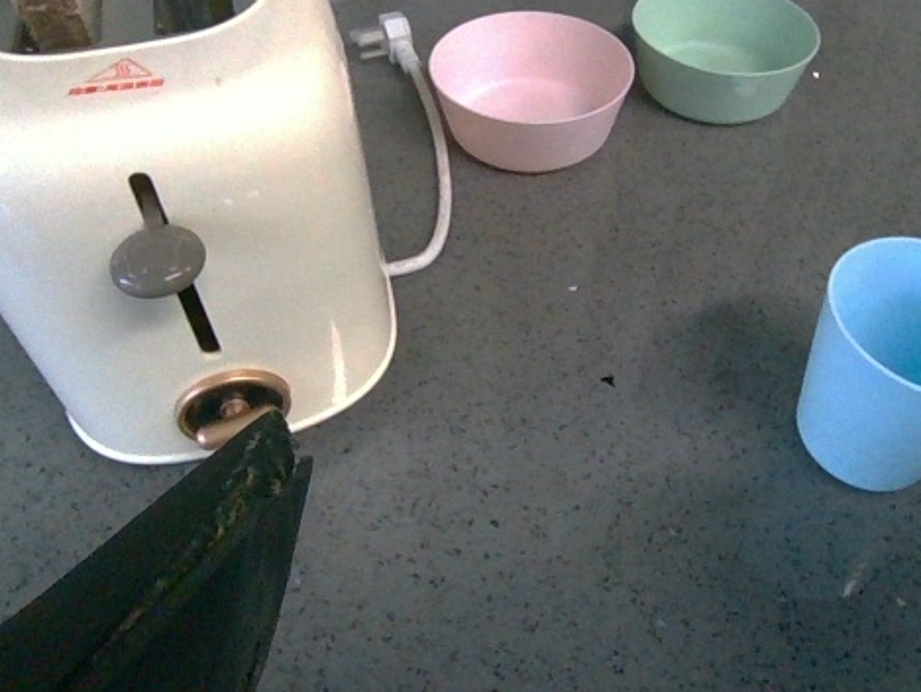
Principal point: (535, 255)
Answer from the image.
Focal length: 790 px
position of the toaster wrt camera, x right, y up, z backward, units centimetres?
(-10.7, 1.7, -21.6)
